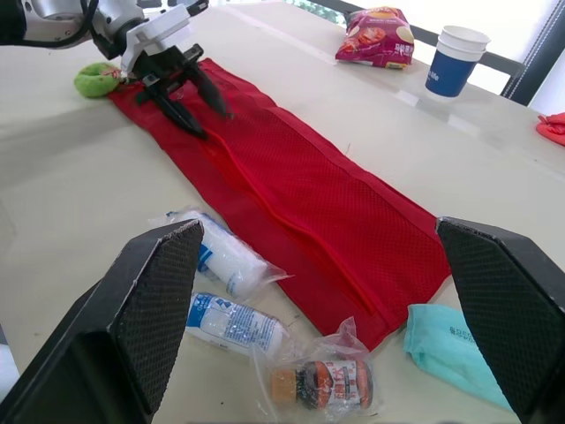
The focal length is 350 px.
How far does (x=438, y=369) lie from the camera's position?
239mm

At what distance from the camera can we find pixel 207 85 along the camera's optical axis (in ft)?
1.317

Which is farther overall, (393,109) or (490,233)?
(393,109)

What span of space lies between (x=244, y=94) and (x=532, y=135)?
0.438m

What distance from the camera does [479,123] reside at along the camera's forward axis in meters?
0.527

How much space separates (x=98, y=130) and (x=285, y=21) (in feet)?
1.805

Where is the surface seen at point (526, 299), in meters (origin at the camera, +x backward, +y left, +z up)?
(-0.064, -0.046, -0.016)

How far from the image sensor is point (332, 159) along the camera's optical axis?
15.20 inches

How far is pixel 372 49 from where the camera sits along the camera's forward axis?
2.010 feet

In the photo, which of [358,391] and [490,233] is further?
[358,391]

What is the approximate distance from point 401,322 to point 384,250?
66mm

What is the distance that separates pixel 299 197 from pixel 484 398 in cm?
21.6

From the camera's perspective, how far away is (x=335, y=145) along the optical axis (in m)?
0.426

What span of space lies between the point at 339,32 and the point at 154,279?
0.818 m

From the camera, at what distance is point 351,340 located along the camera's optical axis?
0.230 metres

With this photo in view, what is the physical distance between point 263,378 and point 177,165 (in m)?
0.234

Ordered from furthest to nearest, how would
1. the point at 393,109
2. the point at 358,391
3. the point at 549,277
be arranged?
the point at 393,109 → the point at 358,391 → the point at 549,277

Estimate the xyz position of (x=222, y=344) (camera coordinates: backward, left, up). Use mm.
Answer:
(-232, 41, -88)

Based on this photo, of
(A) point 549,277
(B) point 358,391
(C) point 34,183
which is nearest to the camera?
(A) point 549,277

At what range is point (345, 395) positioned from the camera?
21.4cm

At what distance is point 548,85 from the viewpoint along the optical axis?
709 mm

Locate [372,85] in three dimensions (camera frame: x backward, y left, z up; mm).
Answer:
(-576, -149, 214)
